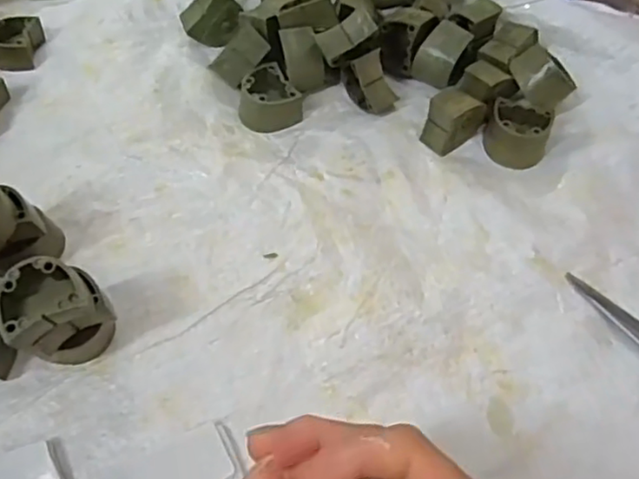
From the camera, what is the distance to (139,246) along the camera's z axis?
1.432 feet

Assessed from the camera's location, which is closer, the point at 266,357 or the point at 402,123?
the point at 266,357

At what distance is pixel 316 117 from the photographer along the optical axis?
49.3 centimetres

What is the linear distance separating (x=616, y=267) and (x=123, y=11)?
0.452 m

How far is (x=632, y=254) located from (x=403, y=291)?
16.2 centimetres

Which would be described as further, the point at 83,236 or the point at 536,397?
the point at 83,236

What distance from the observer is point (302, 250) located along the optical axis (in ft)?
1.388

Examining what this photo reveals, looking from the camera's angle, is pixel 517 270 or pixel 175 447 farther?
pixel 517 270

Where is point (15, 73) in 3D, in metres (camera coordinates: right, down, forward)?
(-0.259, -0.142, 0.511)

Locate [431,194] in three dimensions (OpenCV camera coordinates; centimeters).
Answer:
(8.2, -3.4, 45.1)

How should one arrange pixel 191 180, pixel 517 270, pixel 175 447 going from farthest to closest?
pixel 191 180, pixel 517 270, pixel 175 447

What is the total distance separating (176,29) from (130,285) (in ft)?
0.808

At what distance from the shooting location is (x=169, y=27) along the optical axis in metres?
0.534

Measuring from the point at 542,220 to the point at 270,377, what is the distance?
0.699 ft

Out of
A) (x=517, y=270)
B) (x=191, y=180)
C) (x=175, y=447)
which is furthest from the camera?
(x=191, y=180)

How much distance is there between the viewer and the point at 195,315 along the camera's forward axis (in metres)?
0.411

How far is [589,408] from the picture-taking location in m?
0.377

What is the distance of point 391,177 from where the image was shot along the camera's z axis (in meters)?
0.460

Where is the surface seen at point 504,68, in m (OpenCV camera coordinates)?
(0.143, -0.133, 0.468)

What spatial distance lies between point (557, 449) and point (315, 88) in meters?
0.314

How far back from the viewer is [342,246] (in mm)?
427

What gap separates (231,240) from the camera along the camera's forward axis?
435 millimetres

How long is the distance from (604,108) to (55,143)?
0.435m
